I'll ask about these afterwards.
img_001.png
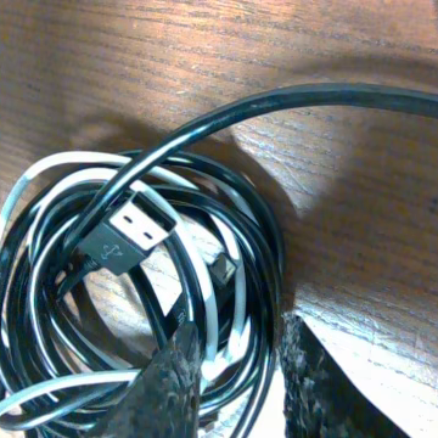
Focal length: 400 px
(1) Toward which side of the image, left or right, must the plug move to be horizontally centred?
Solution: Right.
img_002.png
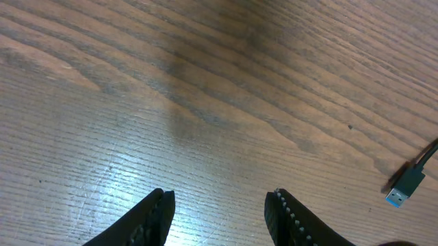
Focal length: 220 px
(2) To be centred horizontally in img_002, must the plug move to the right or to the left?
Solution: Left.
